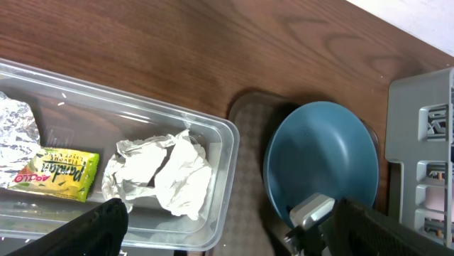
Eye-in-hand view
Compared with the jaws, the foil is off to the left.
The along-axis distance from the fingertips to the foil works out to 149mm.
